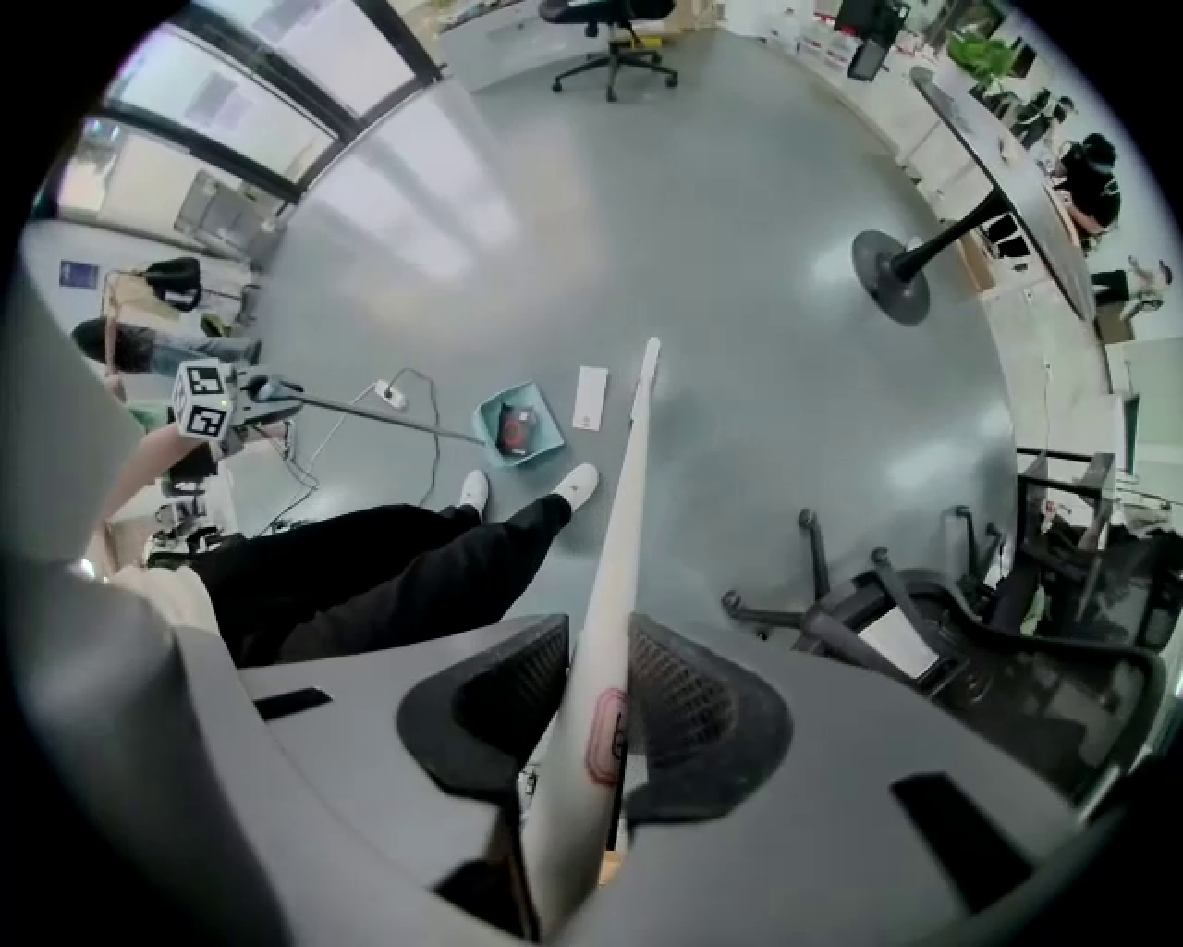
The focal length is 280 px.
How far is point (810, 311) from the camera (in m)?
0.778
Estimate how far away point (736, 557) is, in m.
0.910
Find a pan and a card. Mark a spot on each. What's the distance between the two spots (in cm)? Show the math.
Pan: at (516, 422), depth ≈ 93.4 cm
Card: at (592, 394), depth ≈ 92.0 cm
Difference in the image plane ≈ 27.6 cm
Depth difference = 93.4 − 92.0 = 1.4 cm
Straight-line distance = √(difference in the image plane² + depth difference²) = √(27.6² + 1.4²) = 27.6 cm
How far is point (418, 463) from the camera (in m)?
1.054
